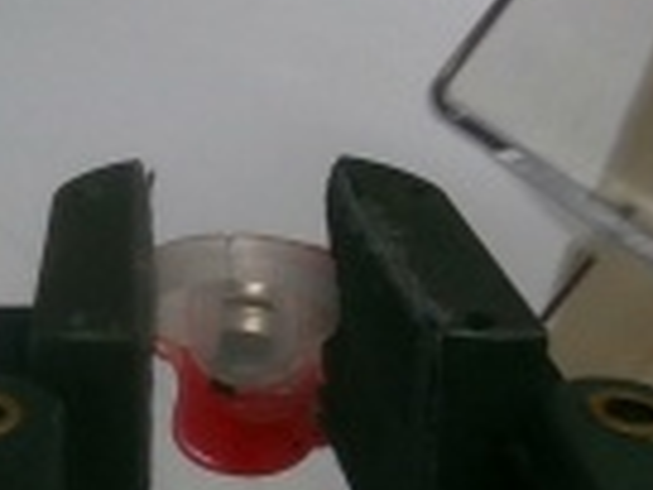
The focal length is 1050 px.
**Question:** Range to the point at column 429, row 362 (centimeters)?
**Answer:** 7.9 cm

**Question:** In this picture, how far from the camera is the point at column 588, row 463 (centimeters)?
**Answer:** 7.1 cm

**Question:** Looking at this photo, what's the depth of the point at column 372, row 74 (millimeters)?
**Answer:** 418 mm

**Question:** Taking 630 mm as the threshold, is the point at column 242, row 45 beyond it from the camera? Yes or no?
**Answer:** no

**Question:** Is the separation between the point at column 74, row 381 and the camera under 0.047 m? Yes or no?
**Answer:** no

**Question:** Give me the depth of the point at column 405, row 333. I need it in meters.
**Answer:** 0.083 m

